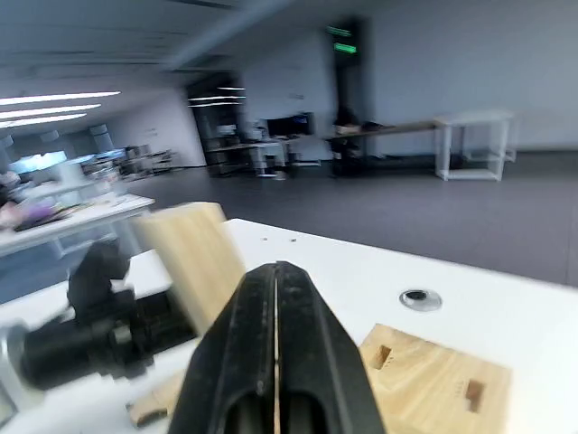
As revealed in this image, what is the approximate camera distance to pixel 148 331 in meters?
0.201

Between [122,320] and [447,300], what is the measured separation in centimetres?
36.0

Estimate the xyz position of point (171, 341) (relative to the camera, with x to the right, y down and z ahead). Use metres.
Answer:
(-0.086, 0.077, 0.207)

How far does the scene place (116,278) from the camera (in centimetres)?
22.4

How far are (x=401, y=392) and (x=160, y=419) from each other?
23.3 centimetres

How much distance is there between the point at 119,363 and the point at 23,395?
64 millimetres

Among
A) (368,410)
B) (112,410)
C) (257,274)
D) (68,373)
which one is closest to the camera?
(368,410)

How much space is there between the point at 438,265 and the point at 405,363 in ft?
0.727

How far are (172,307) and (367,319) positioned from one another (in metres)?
0.242

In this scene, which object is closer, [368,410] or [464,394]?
[368,410]

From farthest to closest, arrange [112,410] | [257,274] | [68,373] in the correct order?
1. [112,410]
2. [68,373]
3. [257,274]

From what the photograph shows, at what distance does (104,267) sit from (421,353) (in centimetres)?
27.9

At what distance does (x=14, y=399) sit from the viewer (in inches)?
6.91

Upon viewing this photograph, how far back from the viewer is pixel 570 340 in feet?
0.869

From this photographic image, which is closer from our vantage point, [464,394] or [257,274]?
[257,274]

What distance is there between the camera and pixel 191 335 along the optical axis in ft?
0.703

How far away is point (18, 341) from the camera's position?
0.180 metres

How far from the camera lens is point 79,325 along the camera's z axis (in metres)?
0.190

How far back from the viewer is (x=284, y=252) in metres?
0.564

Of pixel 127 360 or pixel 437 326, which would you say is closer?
pixel 127 360

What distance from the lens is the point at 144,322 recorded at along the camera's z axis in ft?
0.662

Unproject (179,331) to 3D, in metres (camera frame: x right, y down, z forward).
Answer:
(-0.080, 0.070, 0.208)

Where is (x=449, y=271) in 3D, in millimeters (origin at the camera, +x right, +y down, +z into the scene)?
(237, 47, 396)
